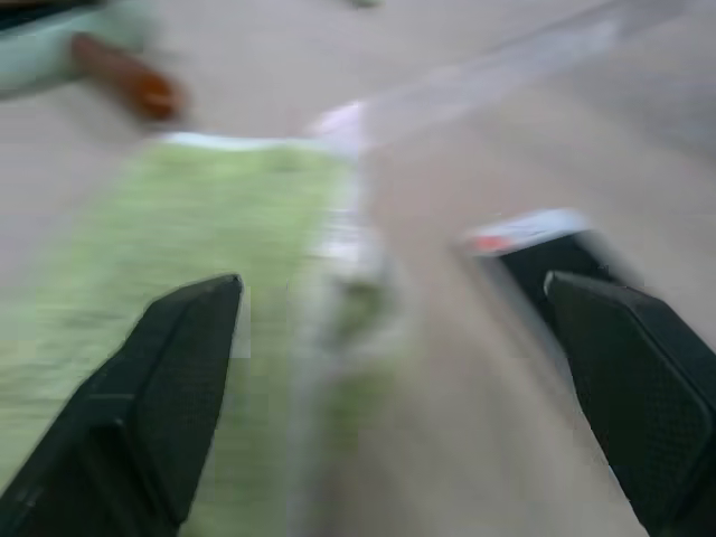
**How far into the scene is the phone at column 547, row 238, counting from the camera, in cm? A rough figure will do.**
I'd estimate 19 centimetres.

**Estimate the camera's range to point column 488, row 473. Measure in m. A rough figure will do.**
It's roughly 0.13 metres from the lens.

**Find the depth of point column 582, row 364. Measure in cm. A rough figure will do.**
Approximately 9 centimetres.

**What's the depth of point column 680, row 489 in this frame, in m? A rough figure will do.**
That's 0.06 metres.

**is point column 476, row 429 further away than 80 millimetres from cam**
yep

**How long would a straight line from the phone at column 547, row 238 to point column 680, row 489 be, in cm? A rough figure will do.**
~15 centimetres

